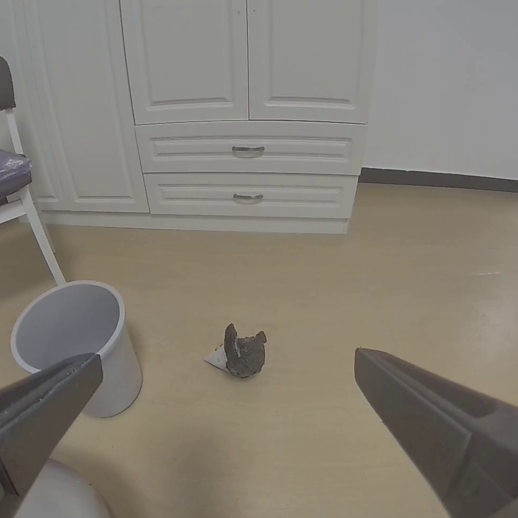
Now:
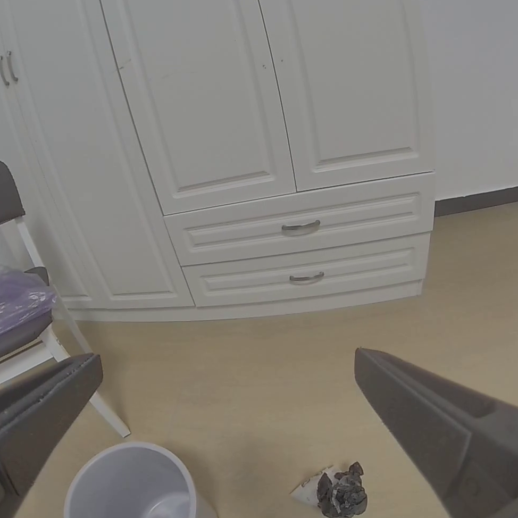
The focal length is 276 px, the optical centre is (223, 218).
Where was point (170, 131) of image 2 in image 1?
[153, 53]
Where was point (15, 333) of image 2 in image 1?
[0, 185]
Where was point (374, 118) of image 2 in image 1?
[321, 70]
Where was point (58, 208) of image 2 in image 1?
[42, 111]
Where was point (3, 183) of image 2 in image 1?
[1, 76]
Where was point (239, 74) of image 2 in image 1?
[217, 15]
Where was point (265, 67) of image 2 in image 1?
[239, 14]
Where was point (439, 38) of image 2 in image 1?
[410, 26]
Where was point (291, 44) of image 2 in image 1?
out of view
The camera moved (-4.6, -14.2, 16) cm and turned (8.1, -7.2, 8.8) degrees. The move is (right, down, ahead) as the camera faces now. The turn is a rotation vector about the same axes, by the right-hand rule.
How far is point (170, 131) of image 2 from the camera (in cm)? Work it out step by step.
Same point in image 1: (153, 53)
Lens distortion: too large to triangulate
Depth ≈ 71.8 cm
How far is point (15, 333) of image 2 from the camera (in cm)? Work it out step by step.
Same point in image 1: (0, 185)
Lens distortion: too large to triangulate
Depth ≈ 42.7 cm
